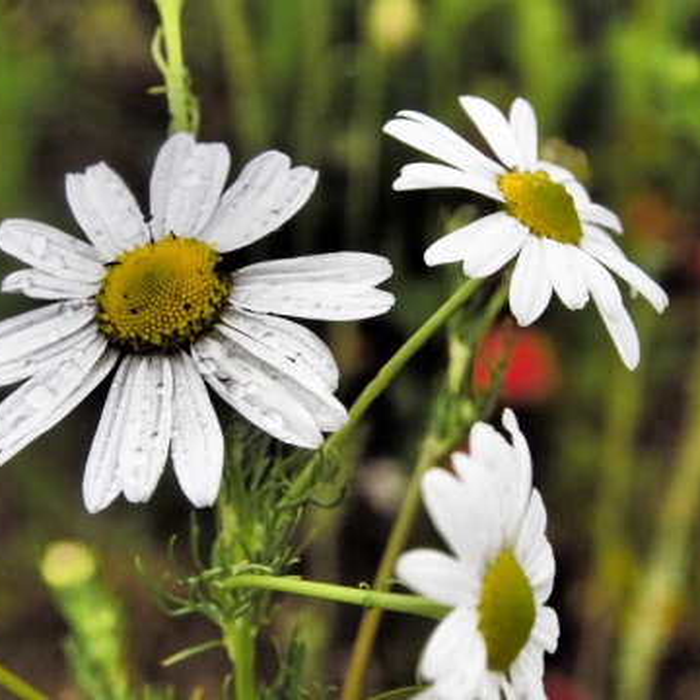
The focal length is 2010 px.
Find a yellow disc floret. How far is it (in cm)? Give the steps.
Location: (162, 296)
Endpoints: (100, 325), (220, 259)
Span in the image = √((220 − 100)² + (325 − 259)²) = 137 px
Actual span ≈ 1.3 cm
Depth = focal length × actual span / span in the image = 2010 × 1.3 / 137 = 19.1 cm
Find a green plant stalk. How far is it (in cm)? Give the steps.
Location: (382, 384)
Endpoints: (280, 506), (477, 279)
Span in the image = √((477 − 280)² + (506 − 279)²) = 301 px
Actual span ≈ 2.8 cm
Depth = focal length × actual span / span in the image = 2010 × 2.8 / 301 = 18.7 cm
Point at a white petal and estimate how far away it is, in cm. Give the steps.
Location: (314, 286)
Endpoints: (232, 288), (387, 292)
Span in the image = √((387 − 232)² + (292 − 288)²) = 155 px
Actual span ≈ 1.5 cm
Depth = focal length × actual span / span in the image = 2010 × 1.5 / 155 = 19.5 cm
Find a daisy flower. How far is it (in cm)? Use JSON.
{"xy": [168, 321], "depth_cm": 19.2}
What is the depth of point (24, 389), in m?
0.189
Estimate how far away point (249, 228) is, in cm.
19.6
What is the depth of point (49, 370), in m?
0.189
